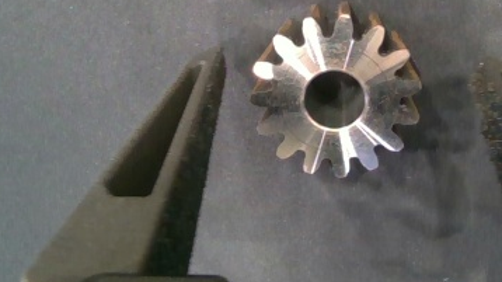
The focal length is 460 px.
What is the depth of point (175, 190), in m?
0.078
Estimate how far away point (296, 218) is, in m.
0.149
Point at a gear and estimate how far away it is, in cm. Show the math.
Pixel: (335, 87)
Endpoints: (278, 134), (402, 41)
Apparent size = √((402 − 278)² + (134 − 41)²) = 155 px
Real size ≈ 3.9 cm
Distance = focal length × real size / apparent size = 460 × 3.9 / 155 = 11.6 cm
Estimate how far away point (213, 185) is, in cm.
14.7
